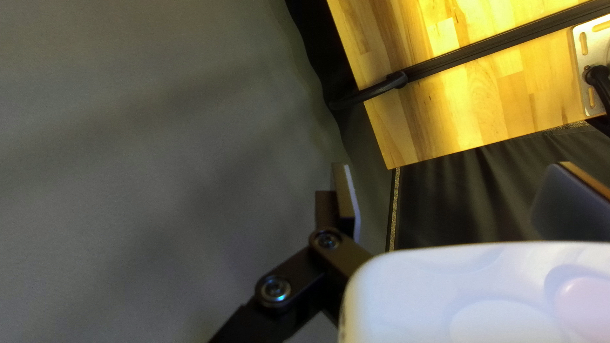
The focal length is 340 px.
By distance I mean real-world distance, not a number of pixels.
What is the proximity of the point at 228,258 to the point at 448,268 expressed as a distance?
0.972ft

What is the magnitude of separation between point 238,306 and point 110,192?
159mm

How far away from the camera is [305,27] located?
1.972 ft

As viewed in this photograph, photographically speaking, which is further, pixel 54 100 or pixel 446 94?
pixel 446 94

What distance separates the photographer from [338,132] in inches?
25.55

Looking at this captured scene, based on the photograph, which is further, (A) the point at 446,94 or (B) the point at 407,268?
(A) the point at 446,94

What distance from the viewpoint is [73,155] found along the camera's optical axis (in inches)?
10.02

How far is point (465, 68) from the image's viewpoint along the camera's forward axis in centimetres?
51.1

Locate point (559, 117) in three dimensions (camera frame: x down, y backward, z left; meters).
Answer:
(-0.089, -0.507, -0.382)

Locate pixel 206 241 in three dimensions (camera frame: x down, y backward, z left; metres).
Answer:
(0.064, -0.327, 0.095)

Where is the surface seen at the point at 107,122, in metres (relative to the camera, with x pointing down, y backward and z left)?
(-0.045, -0.284, 0.166)

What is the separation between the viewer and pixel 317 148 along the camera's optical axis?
567 millimetres

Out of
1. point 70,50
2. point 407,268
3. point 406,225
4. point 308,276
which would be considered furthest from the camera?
point 406,225

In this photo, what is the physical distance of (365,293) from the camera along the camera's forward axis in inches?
2.78

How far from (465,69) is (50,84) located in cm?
51.4

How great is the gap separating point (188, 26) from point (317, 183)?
10.96 inches

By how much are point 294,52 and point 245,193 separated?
33.4 cm

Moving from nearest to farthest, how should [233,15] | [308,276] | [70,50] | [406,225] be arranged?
[308,276]
[70,50]
[233,15]
[406,225]

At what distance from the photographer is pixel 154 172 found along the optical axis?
30.5cm

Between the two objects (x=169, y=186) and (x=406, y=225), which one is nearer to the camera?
(x=169, y=186)

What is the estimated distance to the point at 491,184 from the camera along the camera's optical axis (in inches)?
24.62

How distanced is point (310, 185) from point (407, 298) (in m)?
0.44

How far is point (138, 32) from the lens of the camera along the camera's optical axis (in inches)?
13.54
